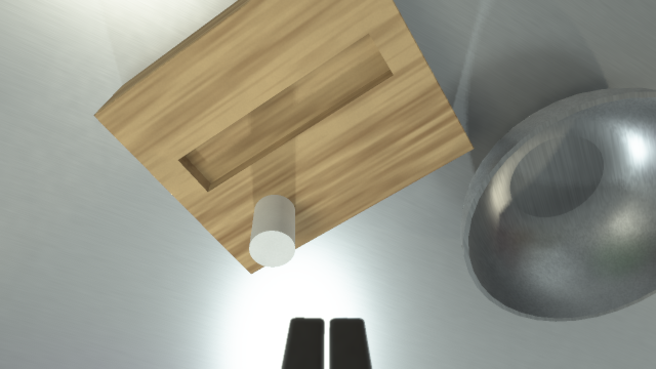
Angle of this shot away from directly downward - 30 degrees
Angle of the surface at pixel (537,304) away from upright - 11 degrees
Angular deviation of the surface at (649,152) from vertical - 47 degrees
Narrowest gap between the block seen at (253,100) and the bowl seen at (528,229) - 1.2 centimetres
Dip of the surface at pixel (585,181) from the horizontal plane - 0 degrees
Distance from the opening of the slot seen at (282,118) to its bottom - 0.9 centimetres
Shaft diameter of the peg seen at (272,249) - 2.3 centimetres
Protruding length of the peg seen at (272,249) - 3.4 centimetres
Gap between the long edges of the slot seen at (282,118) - 2.4 centimetres
